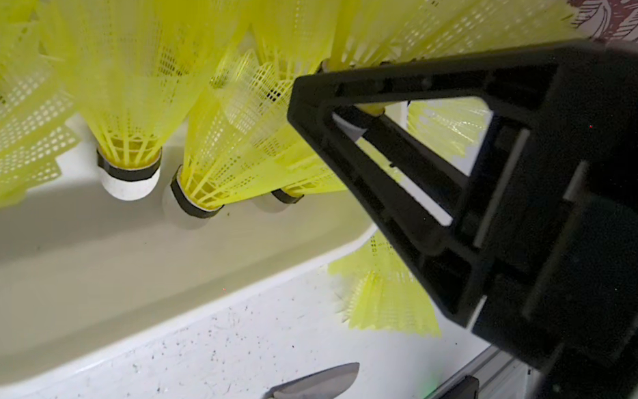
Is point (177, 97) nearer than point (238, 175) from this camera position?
Yes

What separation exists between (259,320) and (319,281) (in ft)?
0.192

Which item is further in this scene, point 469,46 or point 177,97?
point 177,97

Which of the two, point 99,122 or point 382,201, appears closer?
point 382,201

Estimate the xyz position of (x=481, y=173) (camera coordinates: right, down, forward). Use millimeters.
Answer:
(36, -6, 116)

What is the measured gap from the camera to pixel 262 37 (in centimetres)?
18.3

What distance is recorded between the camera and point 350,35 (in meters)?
0.141

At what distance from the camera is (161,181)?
0.680 ft

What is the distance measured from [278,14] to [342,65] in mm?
57

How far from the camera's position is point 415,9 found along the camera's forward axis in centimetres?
13.4

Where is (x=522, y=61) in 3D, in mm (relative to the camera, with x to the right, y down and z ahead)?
(40, -27, 104)

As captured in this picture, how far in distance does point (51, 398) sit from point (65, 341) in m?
0.078

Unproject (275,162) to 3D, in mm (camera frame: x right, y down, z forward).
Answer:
(-19, -14, 183)

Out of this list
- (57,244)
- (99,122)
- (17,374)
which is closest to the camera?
(17,374)

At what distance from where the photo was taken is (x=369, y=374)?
39.9 cm

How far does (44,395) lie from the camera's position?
0.184 m

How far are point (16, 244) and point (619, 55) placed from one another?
0.626ft

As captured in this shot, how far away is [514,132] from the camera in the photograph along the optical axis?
109 millimetres

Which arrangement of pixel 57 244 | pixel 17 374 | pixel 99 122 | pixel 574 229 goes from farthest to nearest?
pixel 57 244, pixel 99 122, pixel 17 374, pixel 574 229

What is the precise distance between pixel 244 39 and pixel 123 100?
6.0 centimetres

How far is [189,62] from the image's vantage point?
17.2 centimetres

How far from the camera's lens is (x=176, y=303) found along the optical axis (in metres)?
0.161
